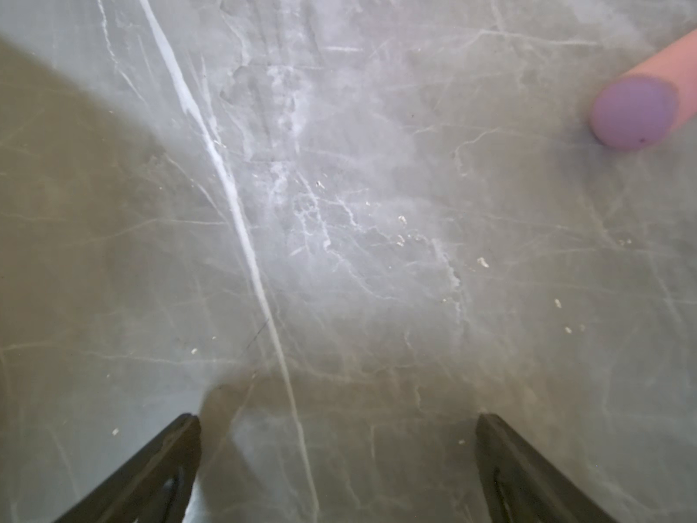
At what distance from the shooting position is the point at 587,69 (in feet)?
0.405

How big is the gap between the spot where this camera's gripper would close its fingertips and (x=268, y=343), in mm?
33

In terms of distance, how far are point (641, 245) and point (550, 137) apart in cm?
4.7

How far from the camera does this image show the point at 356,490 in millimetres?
90

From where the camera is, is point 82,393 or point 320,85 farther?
point 320,85

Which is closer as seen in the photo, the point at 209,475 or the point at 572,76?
the point at 209,475

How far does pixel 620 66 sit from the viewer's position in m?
0.124

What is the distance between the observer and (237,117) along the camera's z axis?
0.112 metres

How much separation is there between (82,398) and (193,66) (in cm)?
12.1

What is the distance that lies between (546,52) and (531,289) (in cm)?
9.0

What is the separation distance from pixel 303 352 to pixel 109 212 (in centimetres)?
8.6

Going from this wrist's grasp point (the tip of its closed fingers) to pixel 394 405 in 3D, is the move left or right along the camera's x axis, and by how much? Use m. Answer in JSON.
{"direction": "right", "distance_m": 0.021}

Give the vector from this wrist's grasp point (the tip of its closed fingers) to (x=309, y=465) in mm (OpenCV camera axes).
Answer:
(-6, 8, -4)

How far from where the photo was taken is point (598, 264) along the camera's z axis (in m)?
0.109

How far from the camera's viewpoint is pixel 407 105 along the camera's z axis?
117 mm

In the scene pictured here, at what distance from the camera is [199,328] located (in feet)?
0.315

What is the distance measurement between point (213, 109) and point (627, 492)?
0.184m

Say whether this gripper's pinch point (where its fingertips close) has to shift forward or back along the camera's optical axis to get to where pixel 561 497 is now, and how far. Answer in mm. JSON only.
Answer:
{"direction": "back", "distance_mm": 28}

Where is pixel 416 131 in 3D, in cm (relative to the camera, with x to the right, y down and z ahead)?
(2.5, -4.6, 11.5)

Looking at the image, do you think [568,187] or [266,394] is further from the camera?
[568,187]

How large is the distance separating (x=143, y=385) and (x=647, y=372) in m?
0.165

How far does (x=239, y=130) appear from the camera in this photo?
0.363 feet

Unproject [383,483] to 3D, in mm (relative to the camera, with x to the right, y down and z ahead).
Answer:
(10, 64, 91)

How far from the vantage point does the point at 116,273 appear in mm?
98

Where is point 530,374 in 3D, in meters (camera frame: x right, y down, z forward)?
(0.059, 0.034, 0.100)
